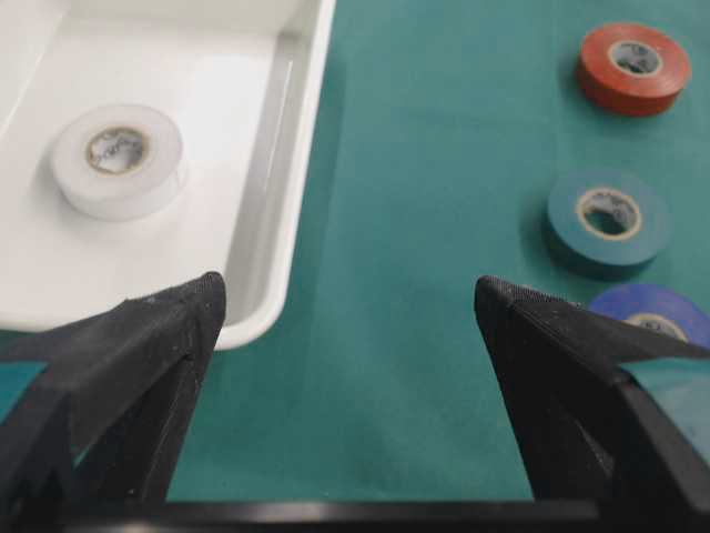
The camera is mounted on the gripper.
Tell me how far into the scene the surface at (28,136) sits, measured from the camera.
0.451 m.

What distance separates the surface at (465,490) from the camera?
0.340 m.

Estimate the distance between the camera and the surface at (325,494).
0.337 m.

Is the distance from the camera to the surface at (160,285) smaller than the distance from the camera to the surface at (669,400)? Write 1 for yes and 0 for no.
0

